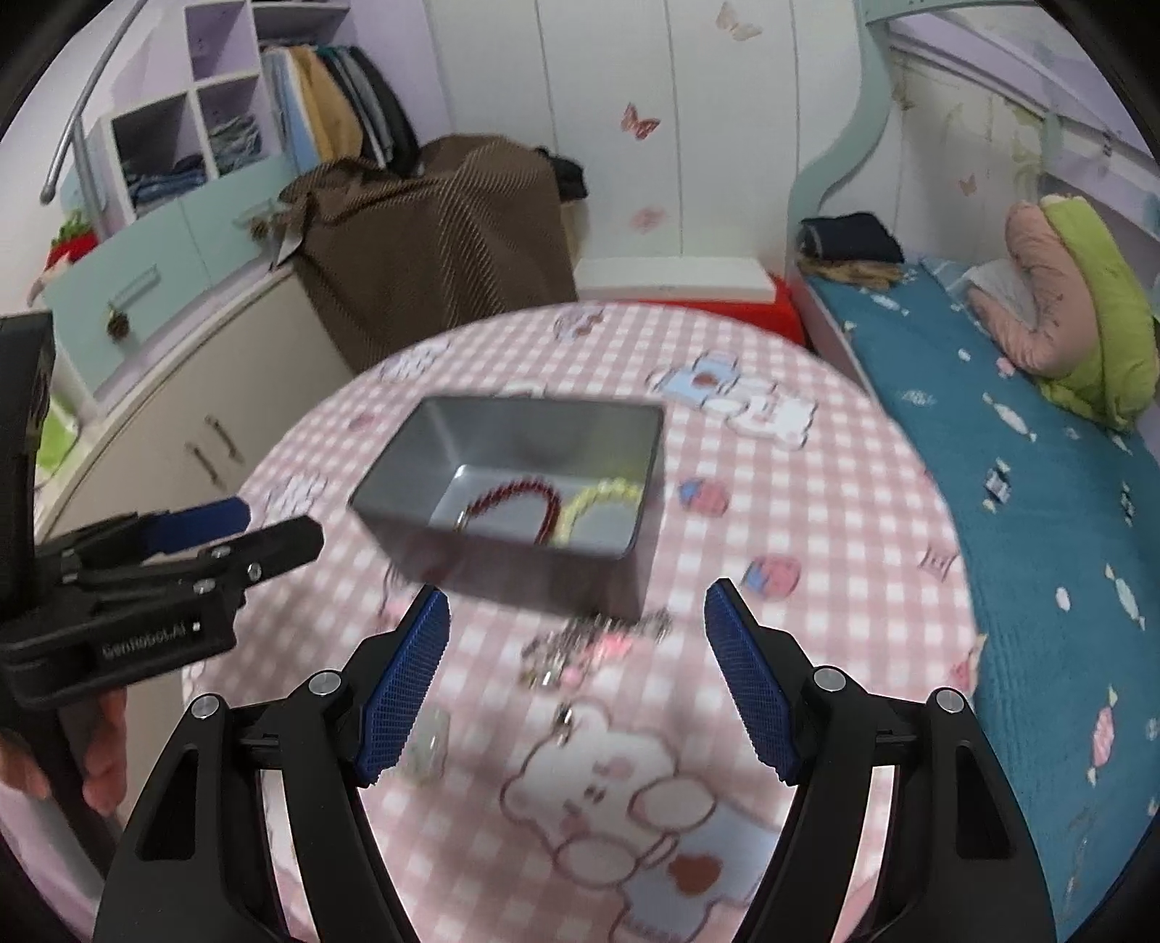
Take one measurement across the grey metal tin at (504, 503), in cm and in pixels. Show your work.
Physical size ≈ 11.6 cm
Opposite edges: (499, 604), (510, 395)
Size in the image = √((510 − 499)² + (604 − 395)²) = 209 px
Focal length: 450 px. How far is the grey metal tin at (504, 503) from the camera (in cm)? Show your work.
Depth = focal length × physical size / size in the image = 450 × 11.6 / 209 = 25.0 cm
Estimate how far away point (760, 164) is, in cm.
110.0
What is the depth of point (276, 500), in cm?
32.5
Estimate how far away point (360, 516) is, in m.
0.21
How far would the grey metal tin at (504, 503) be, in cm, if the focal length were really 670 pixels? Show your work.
Depth = focal length × physical size / size in the image = 670 × 11.6 / 209 = 37.2 cm
